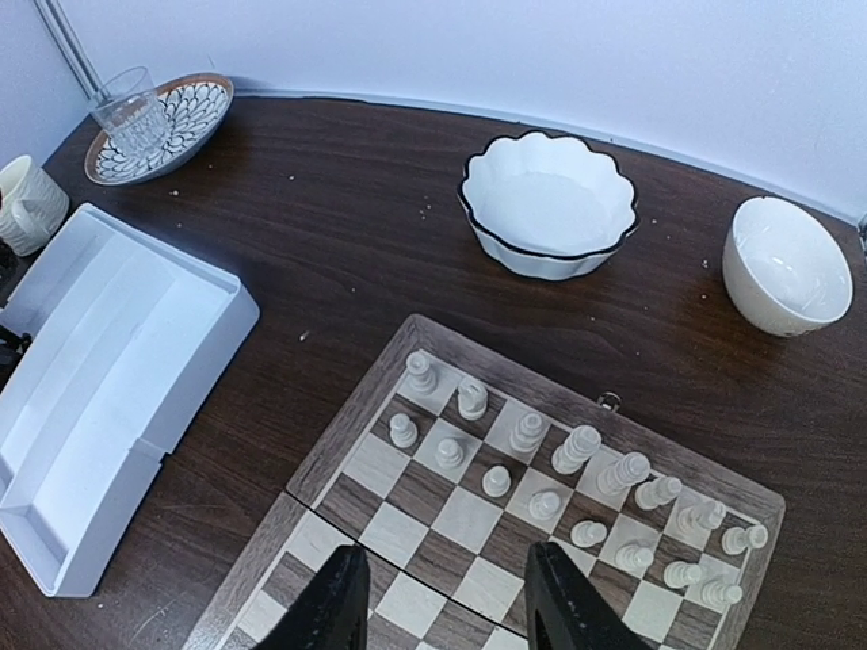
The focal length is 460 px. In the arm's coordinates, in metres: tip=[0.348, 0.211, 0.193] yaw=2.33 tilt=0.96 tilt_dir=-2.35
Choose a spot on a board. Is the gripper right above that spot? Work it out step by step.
Board: at (447, 545)
Going straight down, the gripper lands at: (463, 570)
Error right in the picture ≈ -0.008 m
Error up in the picture ≈ 0.015 m
Picture right, in the arm's axes = (cos(yaw), sin(yaw)) = (cos(2.33), sin(2.33)) = (-0.688, 0.725)
Picture up, in the arm's axes = (-sin(yaw), cos(yaw)) = (-0.725, -0.688)
Move = error right × picture right + error up × picture up = -0.008 × (-0.688, 0.725) + 0.015 × (-0.725, -0.688) = (-0.005, -0.016) m
Target = tip + move = (0.348, 0.211) + (-0.005, -0.016) = (0.343, 0.195) m
Distance to move = √((-0.005)² + (-0.016)²) = 0.017 m
Lined up (within 0.02 m)? 0.017 < 0.02, so yes
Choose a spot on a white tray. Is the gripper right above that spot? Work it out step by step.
White tray: at (137, 324)
Going straight down, the gripper lands at: (463, 570)
Error right in the picture ≈ -0.273 m
Error up in the picture ≈ 0.176 m
Picture right, in the arm's axes = (cos(yaw), sin(yaw)) = (cos(2.33), sin(2.33)) = (-0.688, 0.725)
Picture up, in the arm's axes = (-sin(yaw), cos(yaw)) = (-0.725, -0.688)
Move = error right × picture right + error up × picture up = -0.273 × (-0.688, 0.725) + 0.176 × (-0.725, -0.688) = (0.060, -0.319) m
Target = tip + move = (0.348, 0.211) + (0.060, -0.319) = (0.408, -0.108) m
Distance to move = √(0.060² + (-0.319)²) = 0.325 m
Lined up (within 0.02 m)? 0.325 ≥ 0.02, so no
